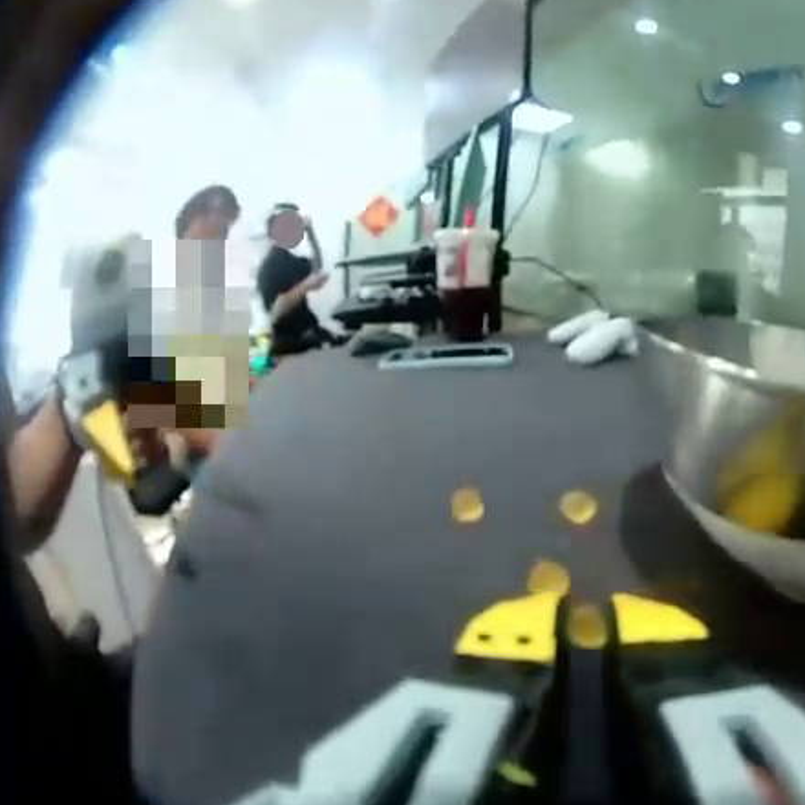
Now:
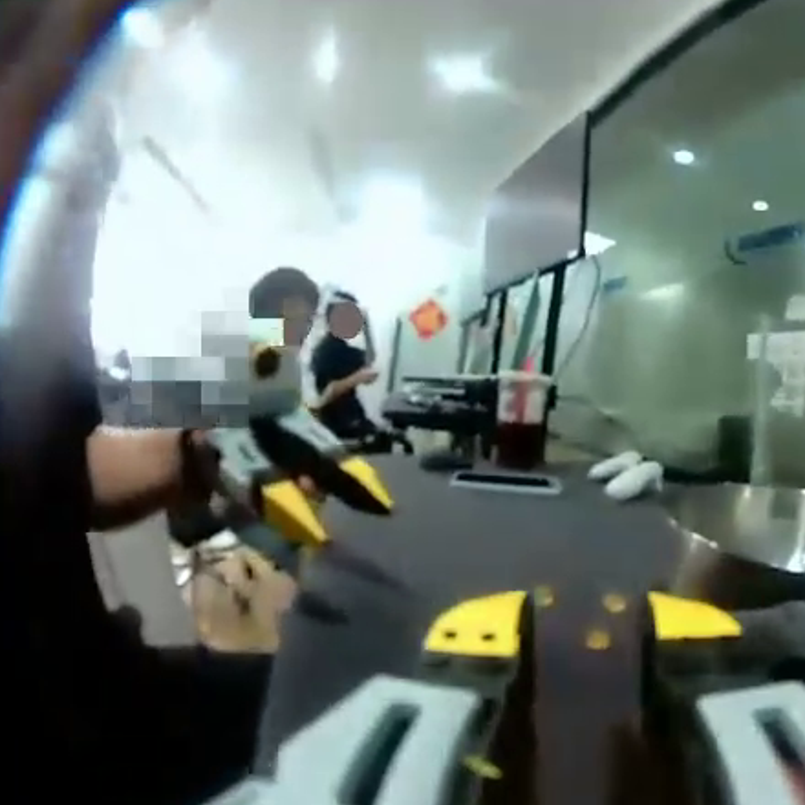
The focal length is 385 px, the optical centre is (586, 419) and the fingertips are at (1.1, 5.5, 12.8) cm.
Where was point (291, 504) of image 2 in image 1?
[103, 429]
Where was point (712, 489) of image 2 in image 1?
[718, 323]
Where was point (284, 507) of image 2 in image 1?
[93, 430]
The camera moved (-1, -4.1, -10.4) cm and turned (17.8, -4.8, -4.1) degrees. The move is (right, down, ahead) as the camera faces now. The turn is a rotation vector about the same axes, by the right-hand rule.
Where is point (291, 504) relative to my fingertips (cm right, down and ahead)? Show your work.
Match in image 1: (103, 429)
Lens distortion: too large to triangulate
Depth by eye ≈ 16.1 cm
Right of the camera ≈ -16.1 cm
Down from the camera ≈ 4.6 cm
Offset = (right, down, depth) - fingertips = (-16.1, 4.6, 16.1) - (1.1, 5.5, 12.8) = (-17.2, -0.9, 3.3) cm
Is that point where the fingertips would close? no
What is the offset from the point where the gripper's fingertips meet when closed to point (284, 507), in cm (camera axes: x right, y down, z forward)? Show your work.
Match in image 1: (93, 430)
Lens distortion: too large to triangulate
Depth by eye ≈ 15.6 cm
Right of the camera ≈ -16.3 cm
Down from the camera ≈ 4.8 cm
Offset = (right, down, depth) - fingertips = (-16.3, 4.8, 15.6) - (1.1, 5.5, 12.8) = (-17.4, -0.7, 2.8) cm
Is that point where the fingertips would close? no
